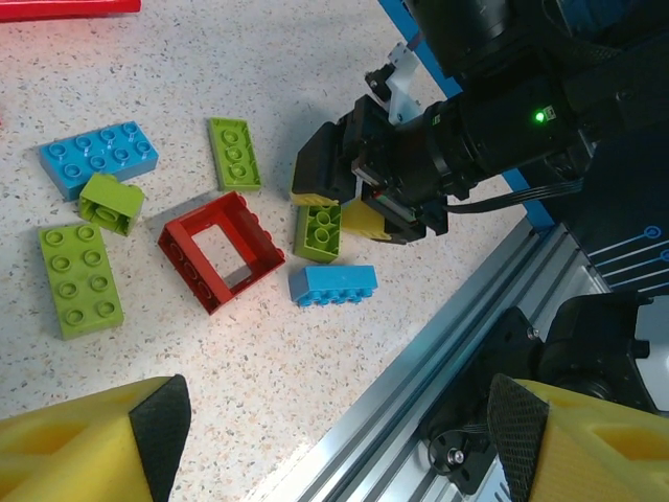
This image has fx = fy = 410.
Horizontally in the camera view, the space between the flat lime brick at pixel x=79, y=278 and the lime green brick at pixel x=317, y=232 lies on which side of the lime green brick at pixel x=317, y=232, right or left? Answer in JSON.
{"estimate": "left"}
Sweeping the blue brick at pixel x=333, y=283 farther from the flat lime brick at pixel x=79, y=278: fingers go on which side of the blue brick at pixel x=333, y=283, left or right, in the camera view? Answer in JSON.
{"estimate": "left"}
